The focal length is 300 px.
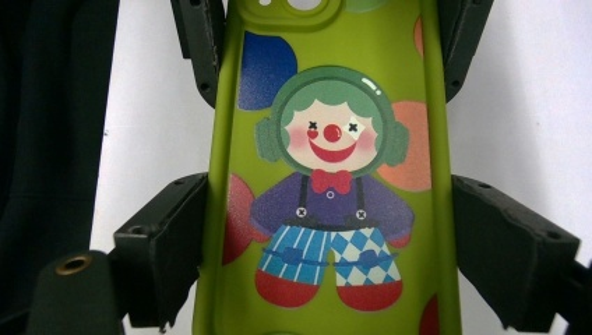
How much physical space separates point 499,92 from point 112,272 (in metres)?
0.209

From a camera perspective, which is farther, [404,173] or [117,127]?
[117,127]

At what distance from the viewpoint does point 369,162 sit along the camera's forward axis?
85 mm

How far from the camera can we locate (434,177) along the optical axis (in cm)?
8.3

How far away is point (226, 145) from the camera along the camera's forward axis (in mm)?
86

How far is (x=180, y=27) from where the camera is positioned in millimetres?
95

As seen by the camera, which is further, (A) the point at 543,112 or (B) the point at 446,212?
(A) the point at 543,112

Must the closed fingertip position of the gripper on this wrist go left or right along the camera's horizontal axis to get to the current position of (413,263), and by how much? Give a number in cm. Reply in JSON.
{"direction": "right", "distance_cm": 2.2}

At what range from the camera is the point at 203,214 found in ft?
0.269

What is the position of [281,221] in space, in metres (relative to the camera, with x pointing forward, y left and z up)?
(0.082, 0.004, -0.014)

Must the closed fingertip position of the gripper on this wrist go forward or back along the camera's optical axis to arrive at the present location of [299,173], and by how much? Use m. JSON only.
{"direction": "back", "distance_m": 0.028}

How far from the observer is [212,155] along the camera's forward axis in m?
0.086

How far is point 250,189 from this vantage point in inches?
3.32

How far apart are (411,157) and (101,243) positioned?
0.167m

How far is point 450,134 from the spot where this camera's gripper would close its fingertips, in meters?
0.105

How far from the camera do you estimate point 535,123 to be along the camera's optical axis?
0.175 m

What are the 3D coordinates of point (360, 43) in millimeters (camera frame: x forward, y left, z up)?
(92, -20, 38)

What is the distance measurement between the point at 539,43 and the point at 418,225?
0.603ft

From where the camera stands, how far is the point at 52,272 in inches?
2.21

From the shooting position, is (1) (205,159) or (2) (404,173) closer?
(2) (404,173)

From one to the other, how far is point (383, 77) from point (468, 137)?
11.2 cm

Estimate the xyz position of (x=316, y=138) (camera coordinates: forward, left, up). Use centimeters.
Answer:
(8.6, -0.6, 0.8)

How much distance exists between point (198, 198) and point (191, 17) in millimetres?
55

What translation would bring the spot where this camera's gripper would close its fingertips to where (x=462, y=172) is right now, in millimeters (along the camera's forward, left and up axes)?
(57, -85, 6)
